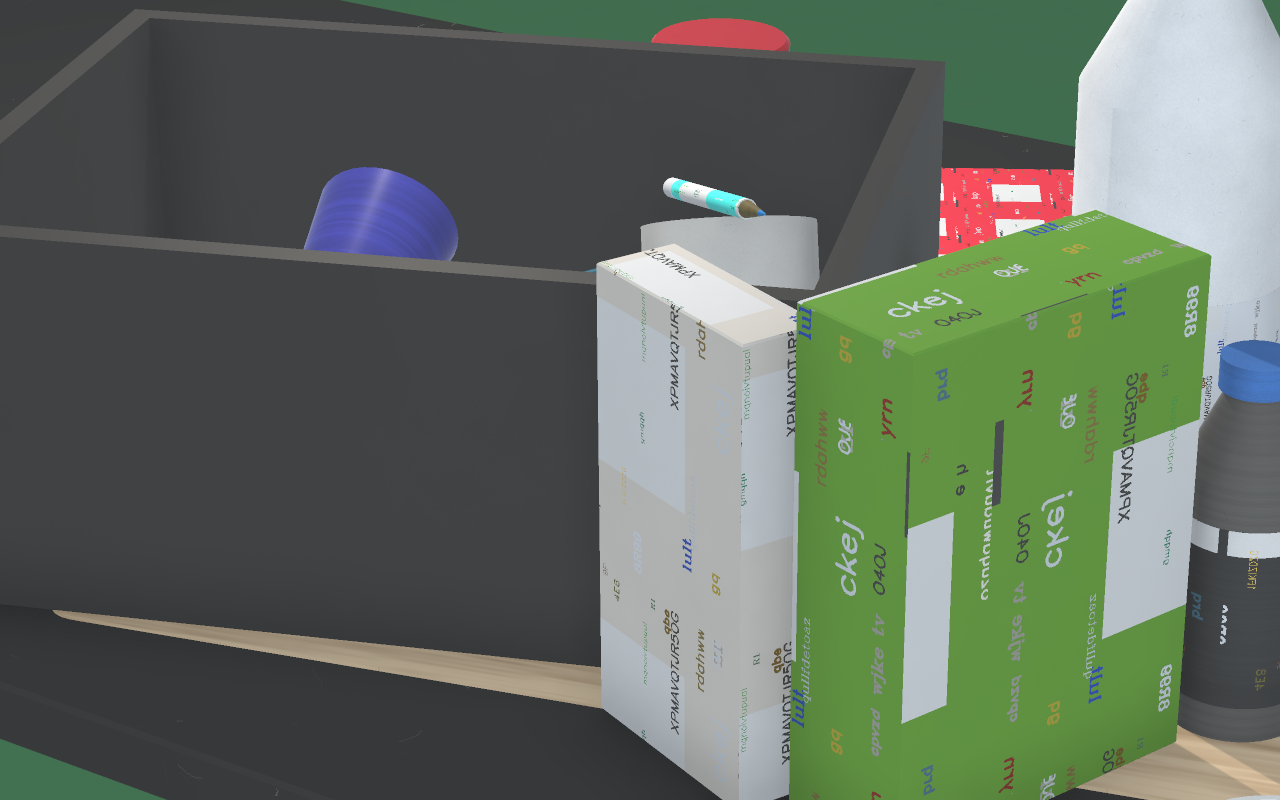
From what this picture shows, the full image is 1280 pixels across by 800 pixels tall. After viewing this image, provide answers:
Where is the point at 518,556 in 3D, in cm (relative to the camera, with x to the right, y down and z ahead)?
(-4.9, 6.4, 131.7)

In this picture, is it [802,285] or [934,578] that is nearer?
[934,578]

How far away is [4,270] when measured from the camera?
1.316 meters

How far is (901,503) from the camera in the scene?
44.51 inches

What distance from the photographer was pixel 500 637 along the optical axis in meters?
1.335

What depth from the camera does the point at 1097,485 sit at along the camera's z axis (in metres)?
1.189

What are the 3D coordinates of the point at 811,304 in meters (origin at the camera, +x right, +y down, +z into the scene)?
(0.061, -0.034, 1.144)

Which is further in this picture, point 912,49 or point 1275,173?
point 912,49

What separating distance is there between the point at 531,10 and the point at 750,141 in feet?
9.864

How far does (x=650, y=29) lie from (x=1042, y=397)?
130.26 inches

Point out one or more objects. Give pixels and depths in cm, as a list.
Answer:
- box (697,516): 120.0 cm

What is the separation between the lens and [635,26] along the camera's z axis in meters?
4.433

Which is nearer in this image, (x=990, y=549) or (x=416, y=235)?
(x=990, y=549)

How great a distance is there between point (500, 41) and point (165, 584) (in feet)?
1.094

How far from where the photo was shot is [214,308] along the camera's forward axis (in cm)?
130.1

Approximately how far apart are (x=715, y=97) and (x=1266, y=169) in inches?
13.48

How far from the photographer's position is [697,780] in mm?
1246

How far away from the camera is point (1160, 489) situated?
1.213 m
